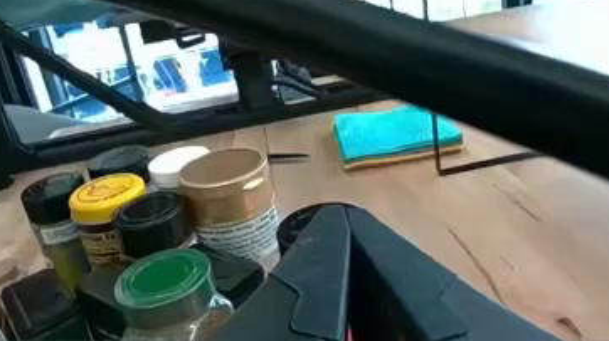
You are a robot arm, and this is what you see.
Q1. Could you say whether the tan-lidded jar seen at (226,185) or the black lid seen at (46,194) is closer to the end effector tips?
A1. tan-lidded jar

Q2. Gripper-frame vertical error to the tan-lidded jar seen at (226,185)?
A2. 90 mm down

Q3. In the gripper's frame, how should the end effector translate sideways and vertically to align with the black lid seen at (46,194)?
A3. 183 mm left and 114 mm down

